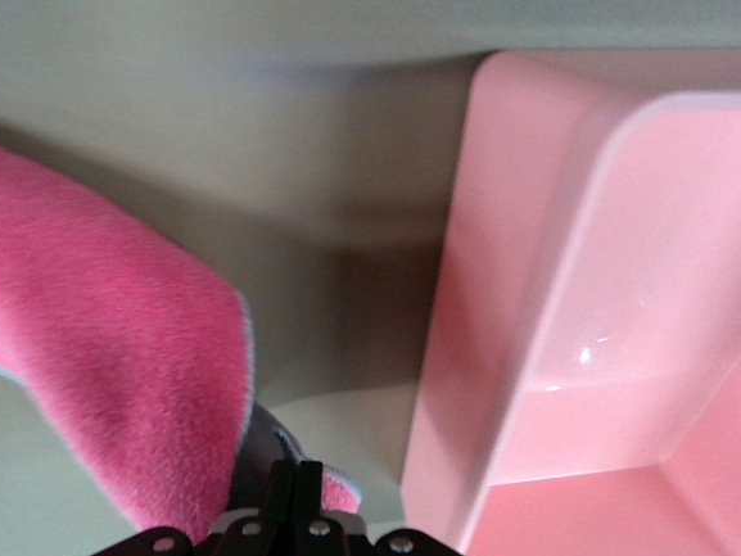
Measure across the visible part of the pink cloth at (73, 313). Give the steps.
Real span ~ 7.3 cm
Edges: (16, 376), (150, 230)
Span in pixels = sqrt((150 - 16)**2 + (376 - 230)**2) = 198 px
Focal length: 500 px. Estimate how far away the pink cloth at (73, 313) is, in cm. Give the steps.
Distance = focal length * real span / span in pixels = 500 * 7.3 / 198 = 18.4 cm
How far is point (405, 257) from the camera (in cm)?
24.6
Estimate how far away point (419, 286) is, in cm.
25.8
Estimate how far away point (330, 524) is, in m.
0.118
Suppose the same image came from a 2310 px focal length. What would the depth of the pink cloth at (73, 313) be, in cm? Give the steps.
Distance = focal length * real span / span in pixels = 2310 * 7.3 / 198 = 85.2 cm
